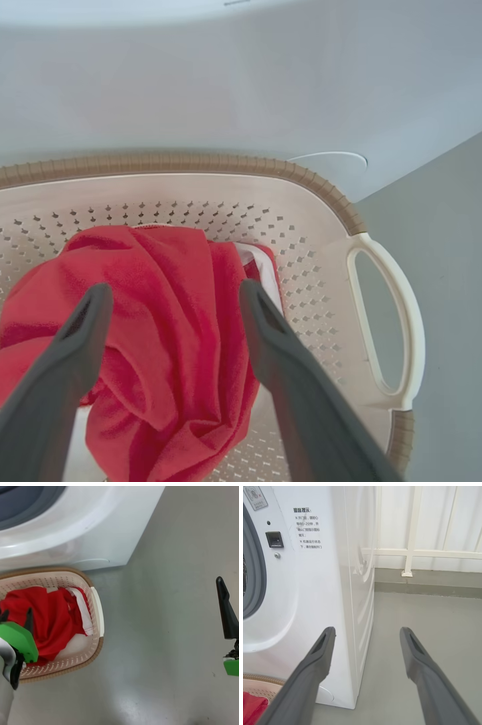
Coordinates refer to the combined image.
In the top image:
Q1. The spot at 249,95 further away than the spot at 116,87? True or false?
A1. True.

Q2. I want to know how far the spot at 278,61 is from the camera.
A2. 18.9 cm.

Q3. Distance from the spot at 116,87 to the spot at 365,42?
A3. 13.8 cm.

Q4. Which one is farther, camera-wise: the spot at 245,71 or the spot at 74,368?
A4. The spot at 245,71.

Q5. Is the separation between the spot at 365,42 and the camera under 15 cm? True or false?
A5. False.

